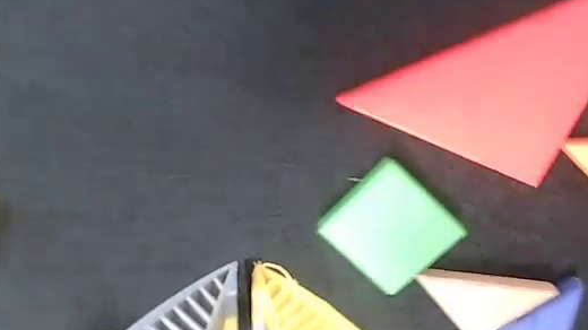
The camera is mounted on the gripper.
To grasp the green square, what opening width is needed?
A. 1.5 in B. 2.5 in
A.
